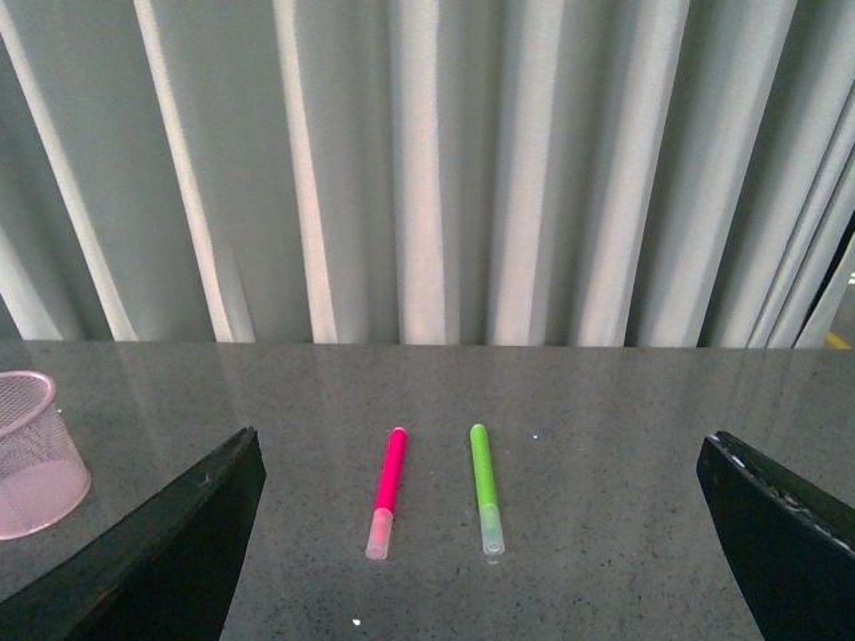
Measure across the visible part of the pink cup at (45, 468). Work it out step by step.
Physical size: about 11.8 cm
Endpoints: (45, 375), (45, 526)
Size in pixels = 526 - 375 = 151 px
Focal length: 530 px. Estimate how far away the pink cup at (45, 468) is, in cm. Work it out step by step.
Distance from the camera = focal length * physical size / size in pixels = 530 * 11.8 / 151 = 41.4 cm
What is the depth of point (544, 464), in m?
0.474
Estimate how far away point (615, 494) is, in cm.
44.2
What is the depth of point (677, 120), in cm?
54.4
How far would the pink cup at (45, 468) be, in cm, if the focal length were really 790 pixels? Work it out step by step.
Distance from the camera = focal length * physical size / size in pixels = 790 * 11.8 / 151 = 61.7 cm
